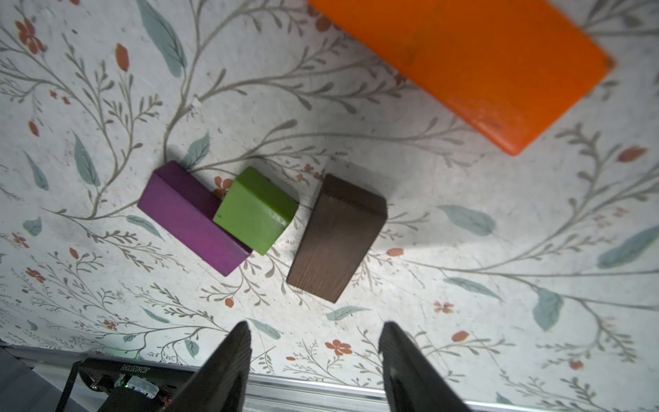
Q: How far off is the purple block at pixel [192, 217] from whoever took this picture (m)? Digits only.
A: 0.116
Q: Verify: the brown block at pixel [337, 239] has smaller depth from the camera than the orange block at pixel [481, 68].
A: No
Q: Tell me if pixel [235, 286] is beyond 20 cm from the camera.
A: No
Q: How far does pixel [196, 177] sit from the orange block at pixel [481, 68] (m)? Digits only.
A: 0.126
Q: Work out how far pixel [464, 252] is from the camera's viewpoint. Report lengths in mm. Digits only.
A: 111
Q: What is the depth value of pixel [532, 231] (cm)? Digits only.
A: 9.9
